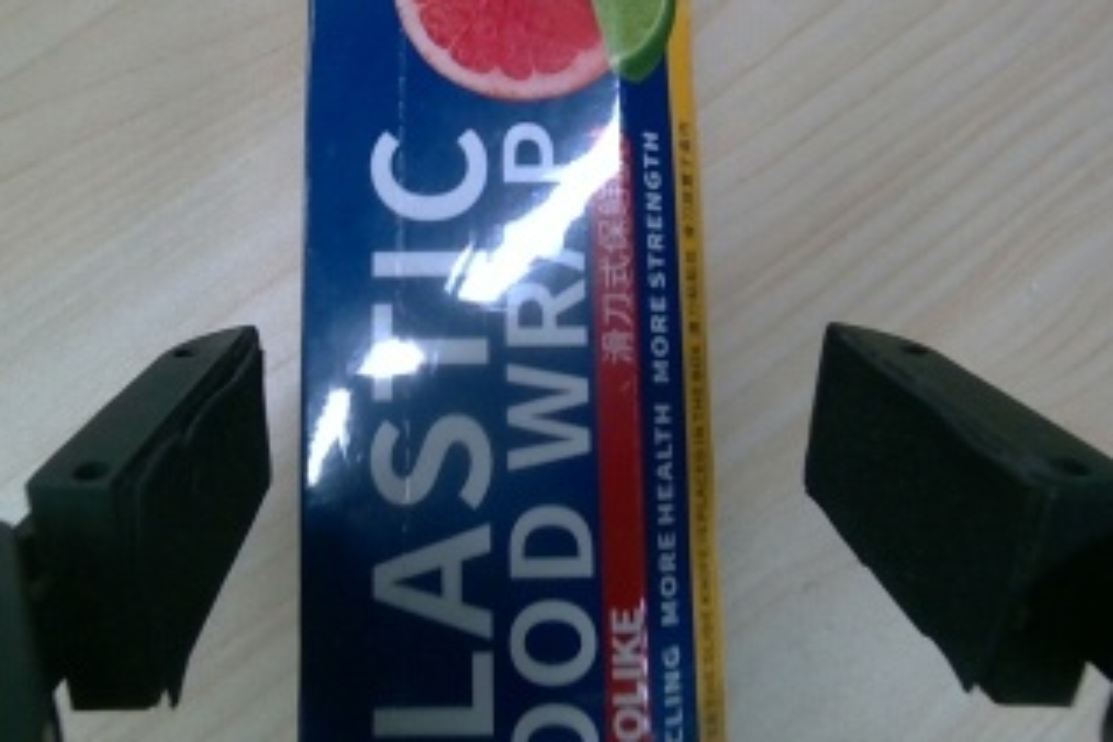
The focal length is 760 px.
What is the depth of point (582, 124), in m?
0.089
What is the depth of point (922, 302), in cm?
15.4
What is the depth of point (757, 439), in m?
0.146
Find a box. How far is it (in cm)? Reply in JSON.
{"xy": [509, 558], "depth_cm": 8.3}
